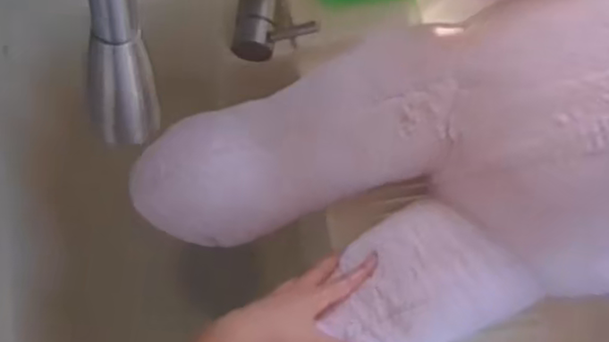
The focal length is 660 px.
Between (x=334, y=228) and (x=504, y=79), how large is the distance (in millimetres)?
225

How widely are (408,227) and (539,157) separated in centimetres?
12.2

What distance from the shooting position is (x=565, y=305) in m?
0.699

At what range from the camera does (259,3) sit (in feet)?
2.250

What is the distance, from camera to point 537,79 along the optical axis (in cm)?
55.5

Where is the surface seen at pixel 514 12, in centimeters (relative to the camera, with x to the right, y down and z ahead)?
(17.5, -13.1, 59.3)

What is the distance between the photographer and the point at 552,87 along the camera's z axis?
1.791 feet

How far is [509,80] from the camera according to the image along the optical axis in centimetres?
56.6

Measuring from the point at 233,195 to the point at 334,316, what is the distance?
152 mm

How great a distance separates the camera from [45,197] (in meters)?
0.776

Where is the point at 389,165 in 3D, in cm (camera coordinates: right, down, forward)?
(7.5, -0.3, 61.2)

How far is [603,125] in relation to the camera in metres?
0.513

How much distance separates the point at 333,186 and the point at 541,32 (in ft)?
0.708

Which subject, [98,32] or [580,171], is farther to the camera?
[580,171]

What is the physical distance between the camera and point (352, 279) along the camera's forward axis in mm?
572

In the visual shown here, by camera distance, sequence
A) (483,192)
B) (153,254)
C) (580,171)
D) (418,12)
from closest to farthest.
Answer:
(580,171) → (483,192) → (418,12) → (153,254)

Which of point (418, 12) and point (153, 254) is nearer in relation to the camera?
point (418, 12)

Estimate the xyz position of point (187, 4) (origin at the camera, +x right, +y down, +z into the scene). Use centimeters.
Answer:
(-15.0, -20.8, 85.0)

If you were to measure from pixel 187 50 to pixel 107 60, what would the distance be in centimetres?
46.3

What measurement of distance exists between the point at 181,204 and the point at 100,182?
263 millimetres

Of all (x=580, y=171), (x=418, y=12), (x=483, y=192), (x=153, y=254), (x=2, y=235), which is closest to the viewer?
(x=580, y=171)

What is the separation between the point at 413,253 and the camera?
0.581 metres

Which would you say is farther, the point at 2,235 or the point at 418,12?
the point at 418,12
